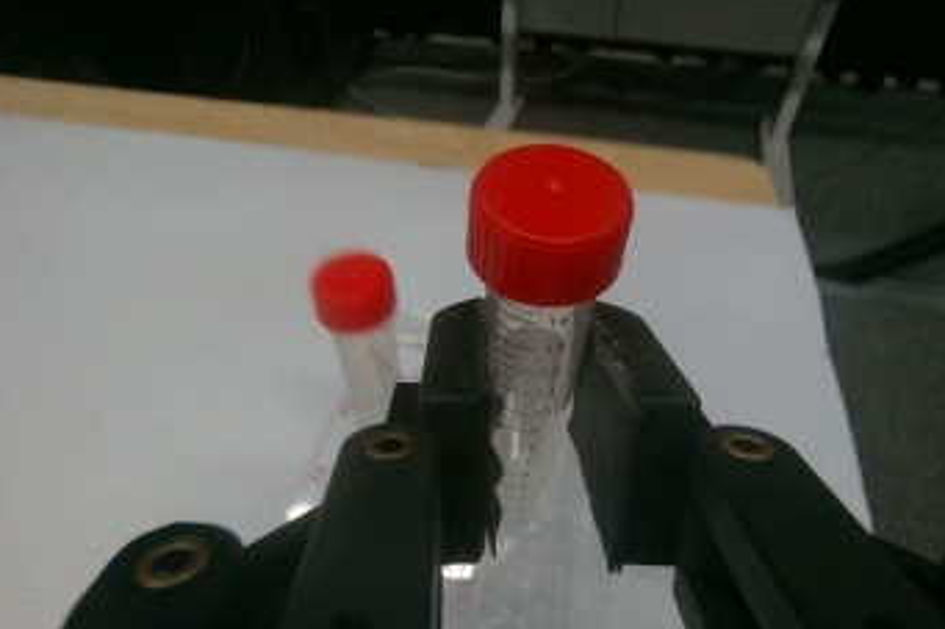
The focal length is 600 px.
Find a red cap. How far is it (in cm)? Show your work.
Pixel: (550, 195)
Edges: (469, 224), (630, 224)
Size in pixels = 630 - 469 = 161 px
Actual size: about 1.7 cm
Depth = focal length * actual size / size in pixels = 600 * 1.7 / 161 = 6.3 cm
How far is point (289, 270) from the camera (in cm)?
34.5
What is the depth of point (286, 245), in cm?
36.1
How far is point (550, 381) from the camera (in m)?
0.084
